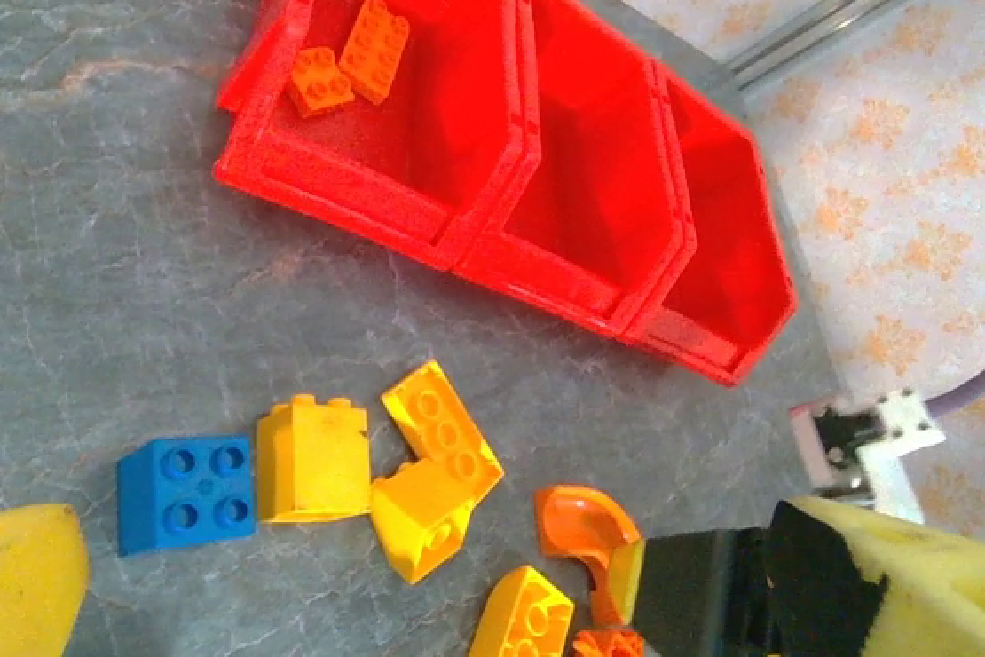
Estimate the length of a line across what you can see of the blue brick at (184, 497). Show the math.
True size ≈ 3.2 cm
Edge pixels: (182, 436), (187, 546)
Size in pixels = √((187 − 182)² + (546 − 436)²) = 110 px
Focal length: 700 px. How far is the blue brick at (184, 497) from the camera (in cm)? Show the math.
Distance from the camera = focal length × true size ÷ size in pixels = 700 × 3.2 ÷ 110 = 20.4 cm
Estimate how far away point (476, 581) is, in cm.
31.1
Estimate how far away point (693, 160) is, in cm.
50.9
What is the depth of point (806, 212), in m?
0.739
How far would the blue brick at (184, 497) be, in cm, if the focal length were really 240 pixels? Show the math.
Distance from the camera = focal length × true size ÷ size in pixels = 240 × 3.2 ÷ 110 = 7.0 cm
